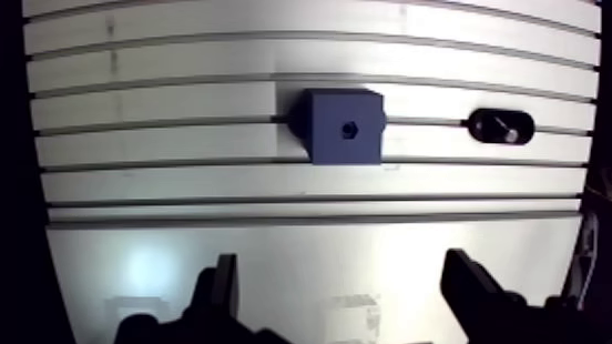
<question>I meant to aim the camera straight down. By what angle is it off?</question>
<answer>~16 deg</answer>
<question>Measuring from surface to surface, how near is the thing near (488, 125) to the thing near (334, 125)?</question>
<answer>~5.6 inches</answer>
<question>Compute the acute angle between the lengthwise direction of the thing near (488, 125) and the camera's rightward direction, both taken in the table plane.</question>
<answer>~2 deg</answer>
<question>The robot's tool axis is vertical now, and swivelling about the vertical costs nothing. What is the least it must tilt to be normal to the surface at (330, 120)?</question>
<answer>~0 deg</answer>
